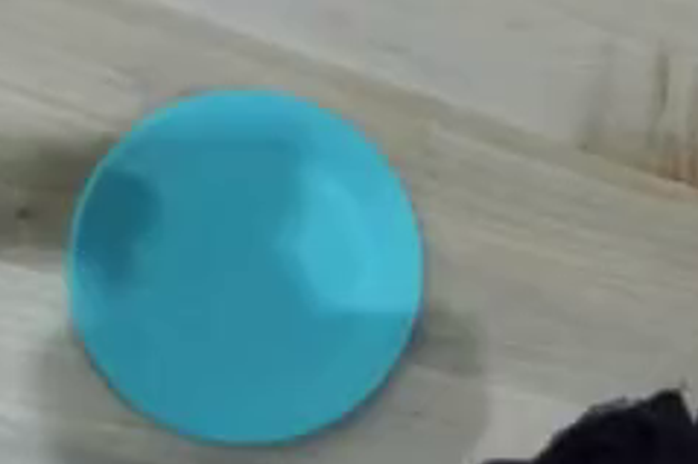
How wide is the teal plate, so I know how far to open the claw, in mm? Approximately 114 mm.
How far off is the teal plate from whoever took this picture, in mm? Approximately 347 mm.
